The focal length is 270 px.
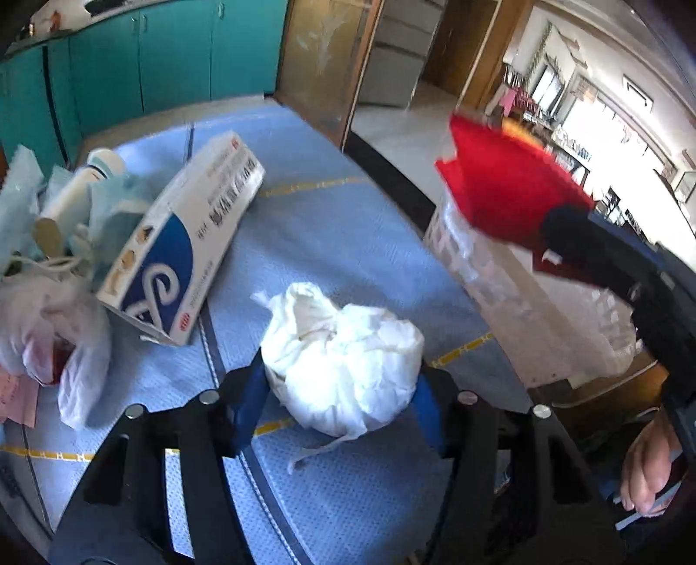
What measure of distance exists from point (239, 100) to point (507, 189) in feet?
5.915

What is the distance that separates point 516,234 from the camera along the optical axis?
0.258 feet

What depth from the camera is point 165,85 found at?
96.6 cm

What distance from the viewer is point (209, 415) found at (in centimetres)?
6.6

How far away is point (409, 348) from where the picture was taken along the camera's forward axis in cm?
9.1

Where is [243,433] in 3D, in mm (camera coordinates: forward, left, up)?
(71, 29, -48)

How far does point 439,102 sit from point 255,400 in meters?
3.378

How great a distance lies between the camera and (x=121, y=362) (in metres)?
0.108

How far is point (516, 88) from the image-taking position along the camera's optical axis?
8.331ft

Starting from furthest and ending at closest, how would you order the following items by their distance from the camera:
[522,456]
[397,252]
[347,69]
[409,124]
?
[409,124], [347,69], [397,252], [522,456]

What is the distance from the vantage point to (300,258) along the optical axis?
0.553 ft

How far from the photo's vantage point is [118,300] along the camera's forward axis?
9.3 cm

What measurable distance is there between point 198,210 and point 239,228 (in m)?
0.044

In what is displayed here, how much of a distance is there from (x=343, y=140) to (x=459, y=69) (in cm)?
384.2

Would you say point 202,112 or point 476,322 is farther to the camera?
point 202,112

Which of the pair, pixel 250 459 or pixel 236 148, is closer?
pixel 250 459

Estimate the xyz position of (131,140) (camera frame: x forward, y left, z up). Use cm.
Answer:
(94.2, 107.2, 72.7)
